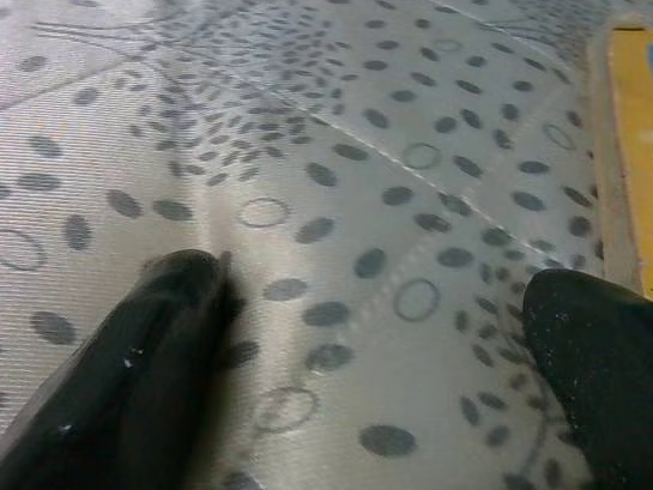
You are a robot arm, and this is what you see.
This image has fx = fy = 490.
Input: Which has the larger distance to the camera, the point at <295, 258> or the point at <185, 5>?
Output: the point at <185, 5>
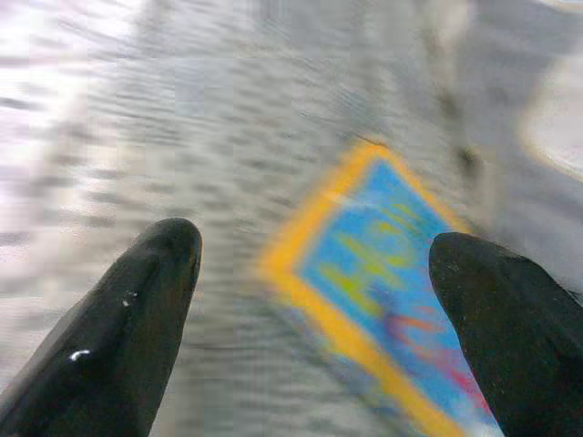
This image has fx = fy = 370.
Input: Which has the larger distance to the camera, the point at <385, 134> or the point at <27, 228>?
Output: the point at <385, 134>
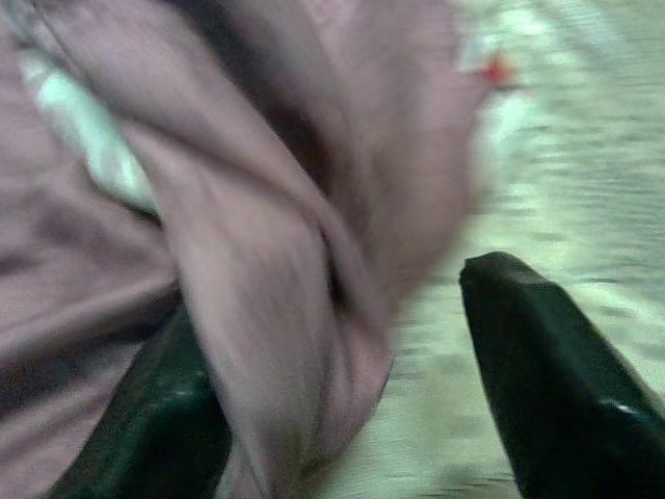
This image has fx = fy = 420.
Input: Which has the larger distance to the camera, the point at <610, 285> or the point at <206, 192>?
Output: the point at <610, 285>
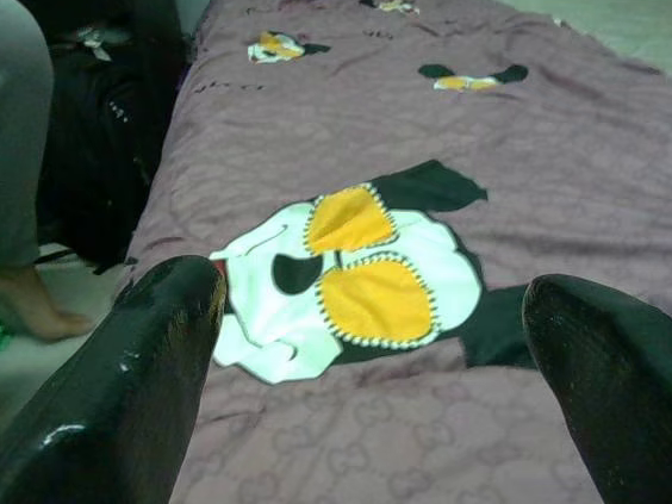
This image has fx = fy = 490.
Input: Which has the larger distance to the camera, the point at <616, 406> or the point at <321, 434>?
Output: the point at <321, 434>
